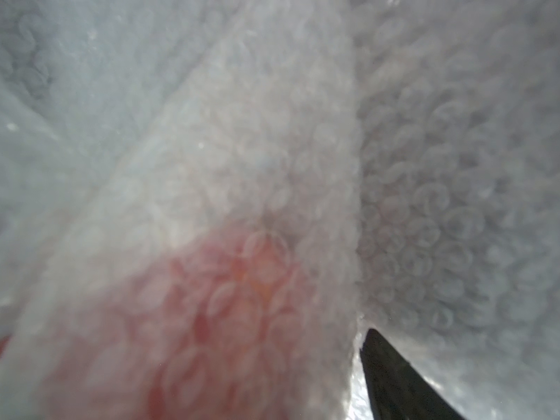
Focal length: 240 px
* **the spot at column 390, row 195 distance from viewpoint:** 8.7 cm
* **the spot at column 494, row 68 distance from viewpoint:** 6.7 cm
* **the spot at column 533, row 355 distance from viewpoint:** 8.1 cm
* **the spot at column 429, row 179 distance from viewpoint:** 8.1 cm
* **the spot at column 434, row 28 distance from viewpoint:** 7.0 cm
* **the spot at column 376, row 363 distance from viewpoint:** 8.5 cm
